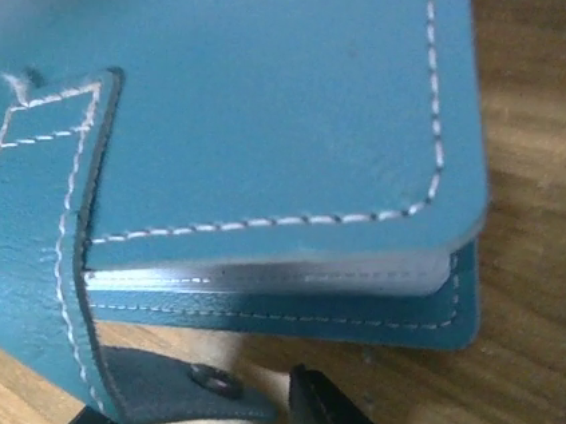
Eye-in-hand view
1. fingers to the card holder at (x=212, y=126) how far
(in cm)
5.6 centimeters.
